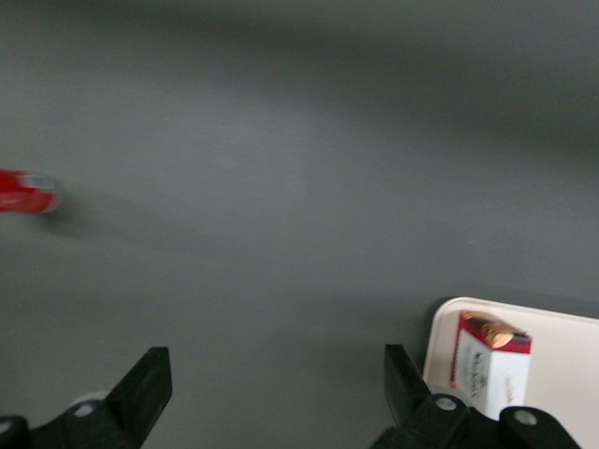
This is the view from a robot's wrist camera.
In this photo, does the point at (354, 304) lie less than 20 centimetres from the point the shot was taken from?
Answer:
No.
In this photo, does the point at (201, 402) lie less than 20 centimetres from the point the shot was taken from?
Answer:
No.
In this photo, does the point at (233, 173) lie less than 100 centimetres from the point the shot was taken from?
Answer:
Yes.
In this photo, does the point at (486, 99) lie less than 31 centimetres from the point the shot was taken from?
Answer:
No.
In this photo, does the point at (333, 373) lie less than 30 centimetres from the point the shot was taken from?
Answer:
No.
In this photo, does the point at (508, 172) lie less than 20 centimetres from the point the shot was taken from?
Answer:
No.
